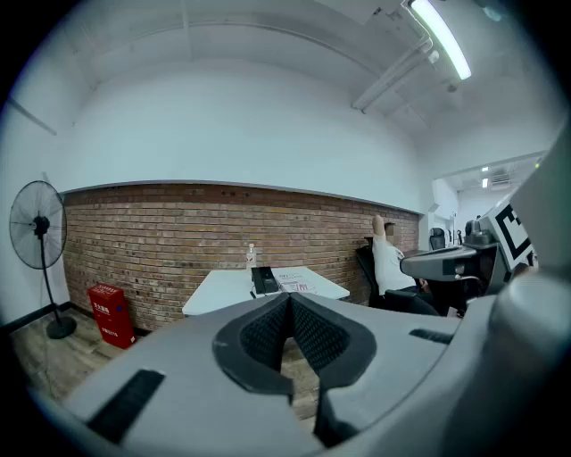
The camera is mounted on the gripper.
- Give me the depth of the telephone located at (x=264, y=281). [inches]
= 27.9
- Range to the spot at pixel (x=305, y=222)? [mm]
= 1262
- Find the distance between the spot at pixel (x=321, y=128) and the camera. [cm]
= 121.3
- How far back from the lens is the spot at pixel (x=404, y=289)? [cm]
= 87.3
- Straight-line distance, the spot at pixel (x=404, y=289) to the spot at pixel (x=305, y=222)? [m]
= 1.077
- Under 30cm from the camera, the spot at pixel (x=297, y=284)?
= no
